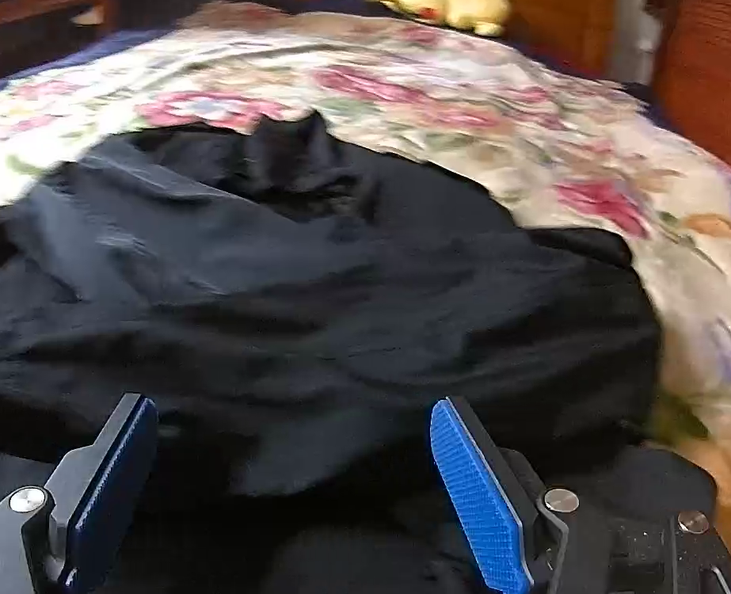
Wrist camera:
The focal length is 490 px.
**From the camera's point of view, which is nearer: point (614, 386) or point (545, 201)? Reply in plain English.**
point (614, 386)

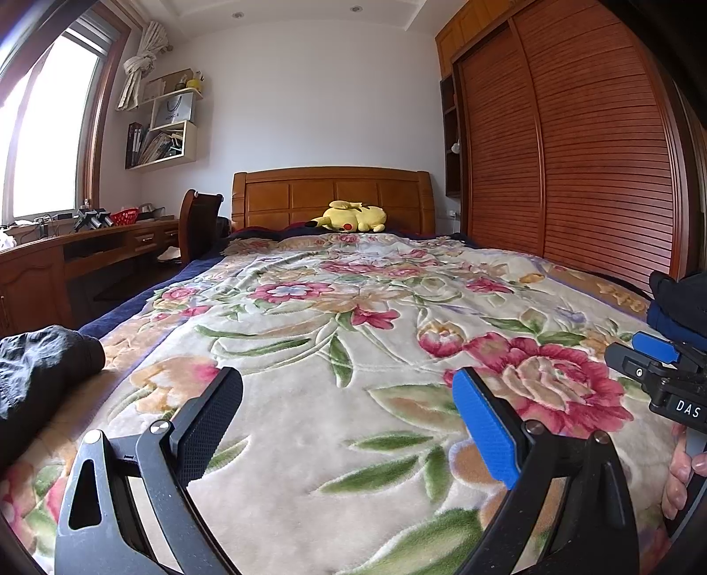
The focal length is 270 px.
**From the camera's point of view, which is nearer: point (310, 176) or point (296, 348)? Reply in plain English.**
point (296, 348)

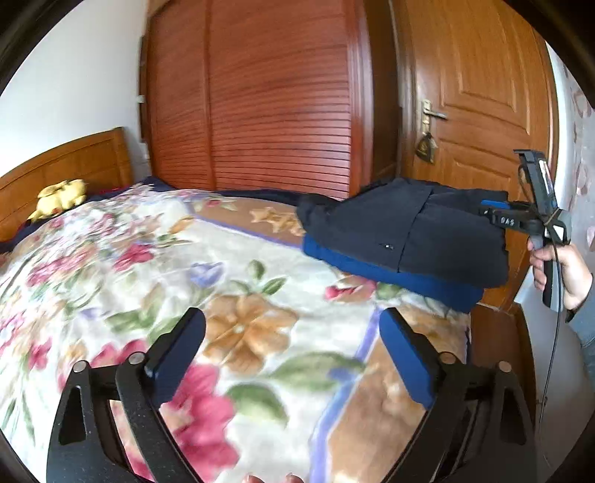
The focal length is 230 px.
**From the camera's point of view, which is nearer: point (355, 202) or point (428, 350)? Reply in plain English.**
point (428, 350)

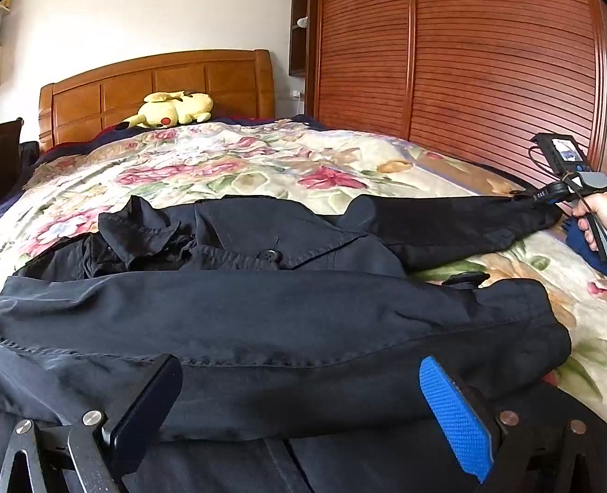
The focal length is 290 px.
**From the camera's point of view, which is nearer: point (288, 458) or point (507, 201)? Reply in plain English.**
point (288, 458)

